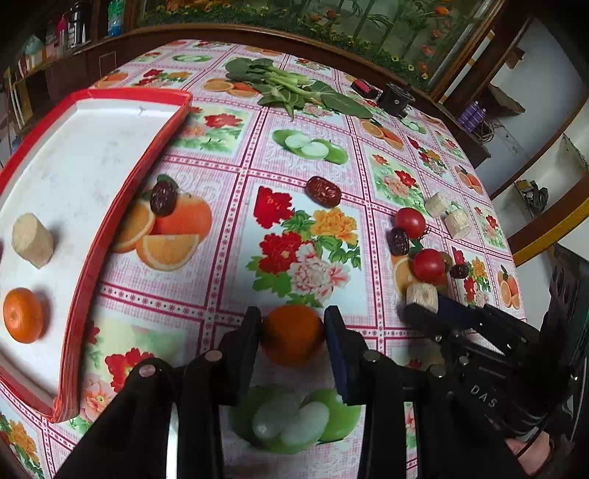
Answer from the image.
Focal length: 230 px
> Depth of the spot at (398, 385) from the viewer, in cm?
6.0
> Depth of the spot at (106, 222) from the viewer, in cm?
10.1
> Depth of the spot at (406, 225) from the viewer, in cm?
19.1
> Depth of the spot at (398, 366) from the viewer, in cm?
7.0
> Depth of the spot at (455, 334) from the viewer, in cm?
11.6
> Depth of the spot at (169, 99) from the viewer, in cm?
17.6
